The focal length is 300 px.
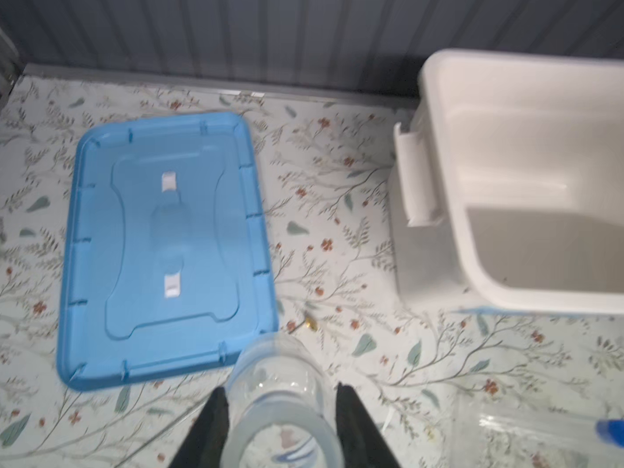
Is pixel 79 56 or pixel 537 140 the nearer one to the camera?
pixel 537 140

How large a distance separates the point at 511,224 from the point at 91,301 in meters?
0.561

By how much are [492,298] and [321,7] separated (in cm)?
40.1

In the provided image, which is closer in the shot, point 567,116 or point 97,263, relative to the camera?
point 97,263

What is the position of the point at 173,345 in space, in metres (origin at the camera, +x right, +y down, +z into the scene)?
(-0.159, 0.119, 0.325)

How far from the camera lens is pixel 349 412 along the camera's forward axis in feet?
0.266

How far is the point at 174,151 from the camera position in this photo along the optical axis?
0.415 meters

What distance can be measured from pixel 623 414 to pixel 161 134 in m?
0.666

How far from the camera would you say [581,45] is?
0.474 m

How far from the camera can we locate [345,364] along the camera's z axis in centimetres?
35.3

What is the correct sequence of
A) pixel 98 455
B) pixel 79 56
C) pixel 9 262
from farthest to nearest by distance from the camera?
pixel 79 56 → pixel 9 262 → pixel 98 455

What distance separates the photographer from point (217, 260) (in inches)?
14.51

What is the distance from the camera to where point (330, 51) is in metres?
0.469

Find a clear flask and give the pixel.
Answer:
(281,431)

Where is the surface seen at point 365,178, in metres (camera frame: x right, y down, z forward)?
(0.077, -0.077, 0.451)

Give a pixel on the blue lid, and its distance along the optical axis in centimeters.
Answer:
(155, 252), 35.9 centimeters

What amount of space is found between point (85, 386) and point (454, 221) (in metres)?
0.386

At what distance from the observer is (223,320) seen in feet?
1.131

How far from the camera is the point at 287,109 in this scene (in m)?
0.479
